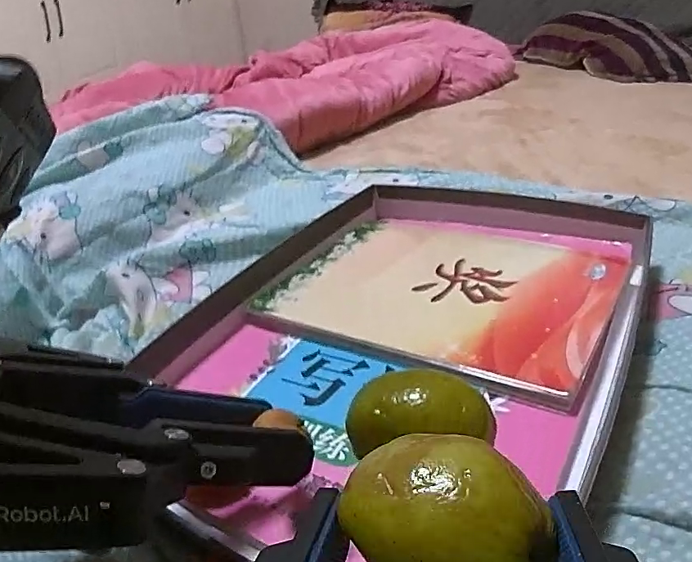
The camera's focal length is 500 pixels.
- Give a pixel on a green fruit, and its distance along the optical axis in mm. Write 'can't see it' for anything that's not in the picture.
- x=450, y=523, 85 millimeters
